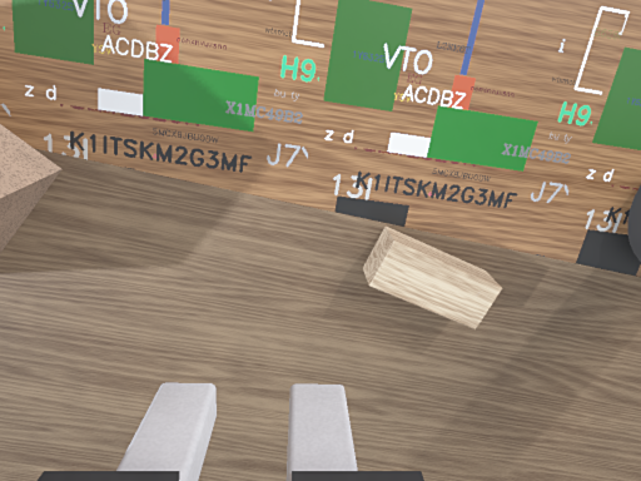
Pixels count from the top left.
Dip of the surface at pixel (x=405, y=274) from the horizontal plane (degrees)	0
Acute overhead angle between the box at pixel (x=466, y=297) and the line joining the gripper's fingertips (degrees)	23
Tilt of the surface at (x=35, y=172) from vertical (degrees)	0
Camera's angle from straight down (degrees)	21
